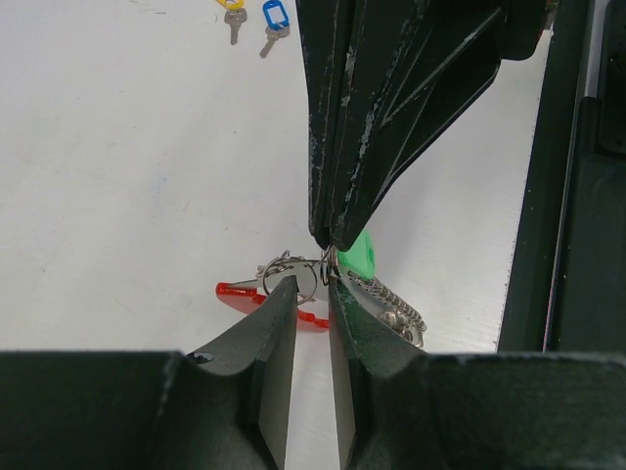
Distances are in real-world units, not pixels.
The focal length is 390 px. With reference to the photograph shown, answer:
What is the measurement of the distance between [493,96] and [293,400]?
31.8 centimetres

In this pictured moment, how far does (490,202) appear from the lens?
0.32m

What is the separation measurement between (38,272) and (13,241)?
42 mm

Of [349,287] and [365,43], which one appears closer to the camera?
[365,43]

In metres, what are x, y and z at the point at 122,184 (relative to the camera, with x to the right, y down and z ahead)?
(-0.173, -0.051, 0.342)

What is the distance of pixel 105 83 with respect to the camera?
1.280ft

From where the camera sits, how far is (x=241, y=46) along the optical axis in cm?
39.9

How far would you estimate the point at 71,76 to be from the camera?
39.7 cm

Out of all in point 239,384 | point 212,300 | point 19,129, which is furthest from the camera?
point 19,129

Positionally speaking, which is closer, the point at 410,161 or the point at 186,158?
the point at 410,161

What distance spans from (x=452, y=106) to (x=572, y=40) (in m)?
0.37

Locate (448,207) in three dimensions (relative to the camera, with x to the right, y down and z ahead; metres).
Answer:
(0.110, -0.028, 0.316)

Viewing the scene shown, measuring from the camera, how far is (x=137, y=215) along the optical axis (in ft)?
1.08

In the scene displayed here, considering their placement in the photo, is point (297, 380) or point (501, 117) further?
point (501, 117)

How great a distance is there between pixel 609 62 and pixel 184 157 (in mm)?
404

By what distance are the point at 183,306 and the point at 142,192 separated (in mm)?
115

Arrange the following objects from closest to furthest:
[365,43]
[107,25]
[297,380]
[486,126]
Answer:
[365,43]
[297,380]
[486,126]
[107,25]

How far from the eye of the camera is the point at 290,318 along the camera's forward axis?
0.362 feet

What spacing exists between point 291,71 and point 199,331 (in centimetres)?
26.2

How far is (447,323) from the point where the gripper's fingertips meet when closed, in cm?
17.1

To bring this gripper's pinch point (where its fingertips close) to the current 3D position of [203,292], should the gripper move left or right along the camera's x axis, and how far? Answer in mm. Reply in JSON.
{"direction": "left", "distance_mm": 85}

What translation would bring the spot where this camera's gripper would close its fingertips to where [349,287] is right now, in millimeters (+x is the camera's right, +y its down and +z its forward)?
(16, 2, 13)

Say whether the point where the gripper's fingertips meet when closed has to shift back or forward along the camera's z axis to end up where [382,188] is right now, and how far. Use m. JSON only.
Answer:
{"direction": "back", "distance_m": 0.038}

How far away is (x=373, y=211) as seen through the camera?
116mm

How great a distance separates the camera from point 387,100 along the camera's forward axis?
3.67 inches

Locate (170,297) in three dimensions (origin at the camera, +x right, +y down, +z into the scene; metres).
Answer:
(-0.113, 0.044, 0.299)

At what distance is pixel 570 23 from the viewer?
15.25 inches
